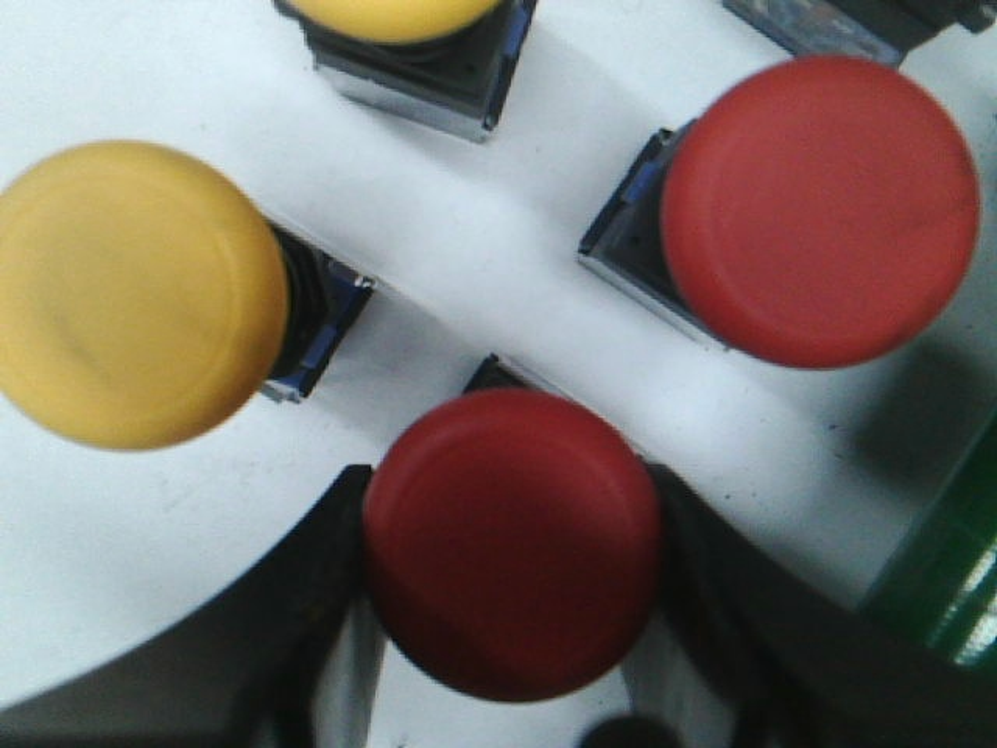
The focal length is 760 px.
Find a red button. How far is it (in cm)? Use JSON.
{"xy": [821, 195], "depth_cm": 9.2}
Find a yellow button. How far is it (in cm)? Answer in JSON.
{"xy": [144, 276], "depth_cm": 9.1}
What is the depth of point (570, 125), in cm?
16.5
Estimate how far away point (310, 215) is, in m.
0.165
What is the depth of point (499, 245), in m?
0.166
